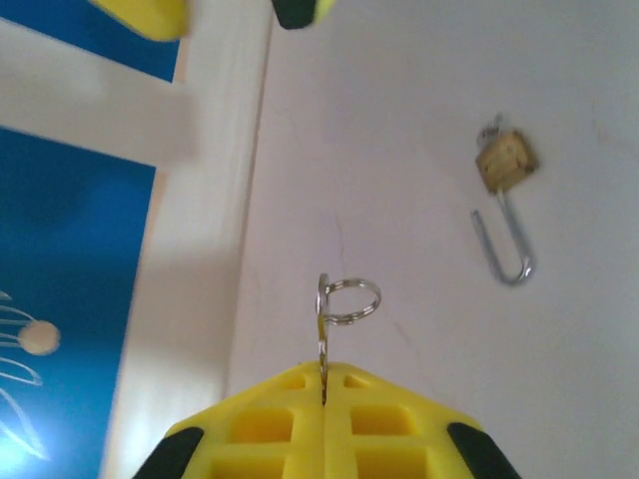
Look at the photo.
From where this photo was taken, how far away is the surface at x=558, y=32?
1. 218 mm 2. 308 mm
1.
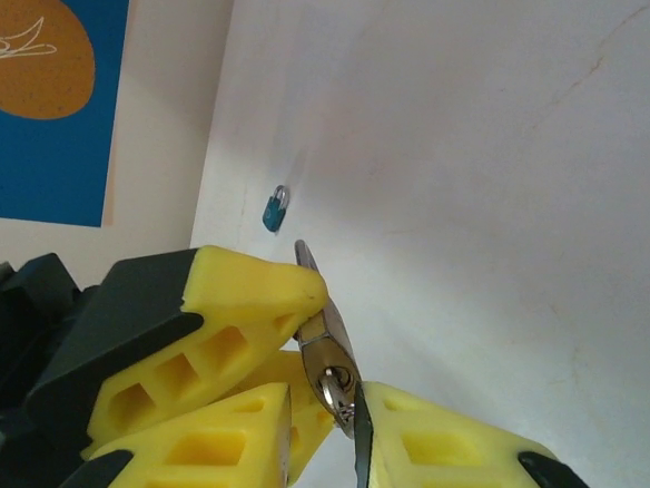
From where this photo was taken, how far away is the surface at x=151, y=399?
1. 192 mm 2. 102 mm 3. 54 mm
2.
